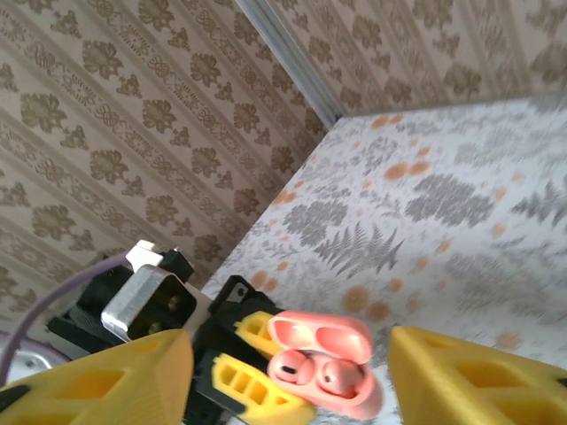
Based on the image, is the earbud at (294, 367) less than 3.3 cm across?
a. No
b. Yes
b
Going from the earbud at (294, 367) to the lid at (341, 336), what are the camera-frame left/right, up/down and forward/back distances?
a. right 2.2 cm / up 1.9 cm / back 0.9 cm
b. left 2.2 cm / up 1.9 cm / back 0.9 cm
a
